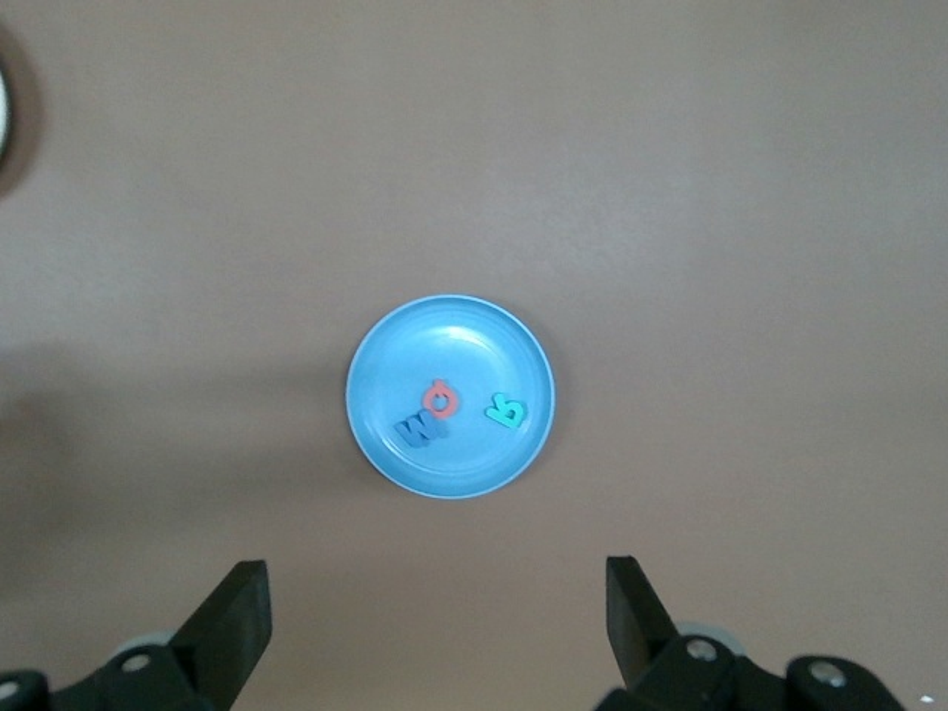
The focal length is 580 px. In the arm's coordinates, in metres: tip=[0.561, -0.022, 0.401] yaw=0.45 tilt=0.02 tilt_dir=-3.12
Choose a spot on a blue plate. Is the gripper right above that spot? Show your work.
Blue plate: pixel (449, 388)
Spot straight below the gripper: (469, 374)
Offset right in the picture ~ -0.020 m
Offset up in the picture ~ -0.014 m
Picture right, in the arm's axes = (cos(yaw), sin(yaw)) = (cos(0.45), sin(0.45)) = (0.900, 0.435)
Picture up, in the arm's axes = (-sin(yaw), cos(yaw)) = (-0.435, 0.900)
Move = offset right * picture right + offset up * picture up = -0.020 * (0.900, 0.435) + (-0.014) * (-0.435, 0.900) = (-0.012, -0.021) m
Goal = tip + move = (0.561, -0.022) + (-0.012, -0.021) = (0.549, -0.043) m
Distance to move = sqrt((-0.012)**2 + (-0.021)**2) = 0.024 m
Lined up (within 0.02 m)? 0.024 >= 0.02, so no
